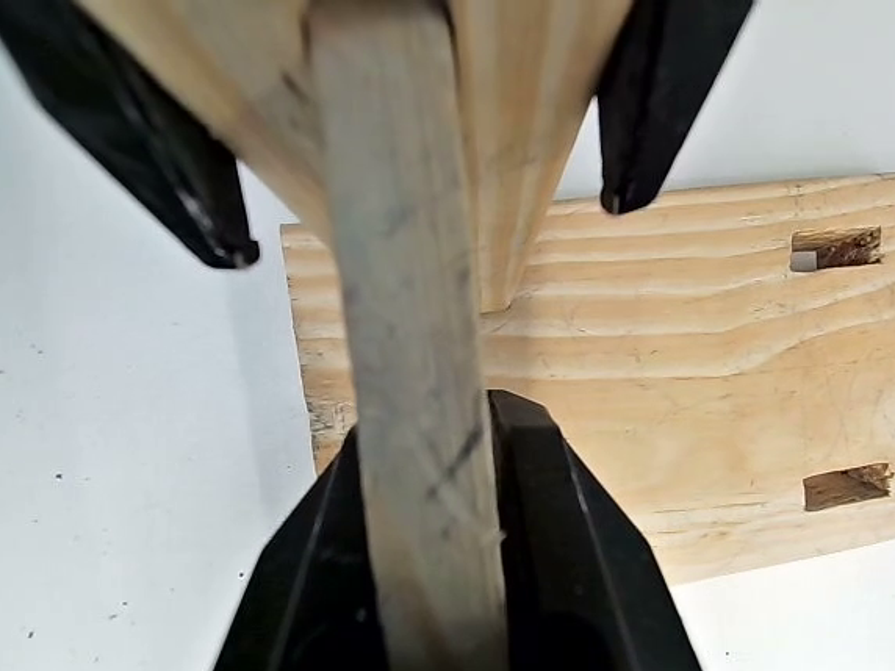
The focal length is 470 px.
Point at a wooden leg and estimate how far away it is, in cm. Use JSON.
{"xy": [395, 329], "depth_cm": 5.4}
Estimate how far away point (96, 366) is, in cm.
15.7
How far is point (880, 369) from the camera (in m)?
0.14
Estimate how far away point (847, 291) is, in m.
0.14
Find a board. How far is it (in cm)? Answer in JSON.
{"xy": [714, 376], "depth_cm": 13.6}
